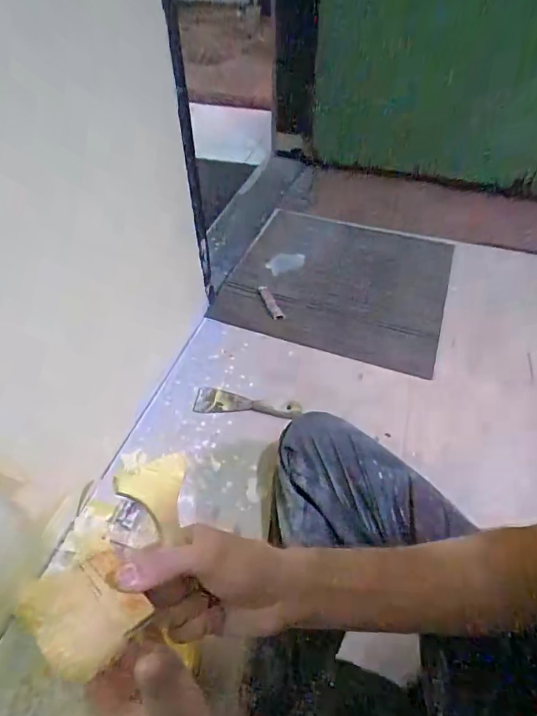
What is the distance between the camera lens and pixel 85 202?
3.182ft

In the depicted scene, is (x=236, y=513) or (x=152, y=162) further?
(x=152, y=162)

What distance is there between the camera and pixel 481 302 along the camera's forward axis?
117.4 cm

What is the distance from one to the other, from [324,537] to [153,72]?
26.68 inches

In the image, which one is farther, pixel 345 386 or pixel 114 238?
pixel 114 238

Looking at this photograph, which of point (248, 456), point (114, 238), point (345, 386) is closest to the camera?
point (248, 456)

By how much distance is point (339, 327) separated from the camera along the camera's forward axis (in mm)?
1080

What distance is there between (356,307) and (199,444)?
520 millimetres

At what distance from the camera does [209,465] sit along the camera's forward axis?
731mm

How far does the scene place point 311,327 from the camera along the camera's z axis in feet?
3.381

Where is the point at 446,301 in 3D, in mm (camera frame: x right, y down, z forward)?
(453, -145, 1119)

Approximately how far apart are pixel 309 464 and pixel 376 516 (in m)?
0.105

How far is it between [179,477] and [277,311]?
0.663m

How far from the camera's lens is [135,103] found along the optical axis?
0.693 meters

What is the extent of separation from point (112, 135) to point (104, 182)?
0.144 m

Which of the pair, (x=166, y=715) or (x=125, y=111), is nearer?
(x=166, y=715)

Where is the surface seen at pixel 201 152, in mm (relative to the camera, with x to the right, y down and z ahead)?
(-254, -774, 1656)

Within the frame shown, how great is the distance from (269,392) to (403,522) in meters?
0.352

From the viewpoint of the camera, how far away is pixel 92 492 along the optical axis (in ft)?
2.244

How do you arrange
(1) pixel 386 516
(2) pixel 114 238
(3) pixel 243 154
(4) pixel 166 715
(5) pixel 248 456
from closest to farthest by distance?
(4) pixel 166 715
(1) pixel 386 516
(5) pixel 248 456
(2) pixel 114 238
(3) pixel 243 154

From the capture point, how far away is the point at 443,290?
1.098 metres

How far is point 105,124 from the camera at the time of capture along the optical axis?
0.756 meters

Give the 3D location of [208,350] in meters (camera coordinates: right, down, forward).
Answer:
(-0.123, -0.015, 0.900)
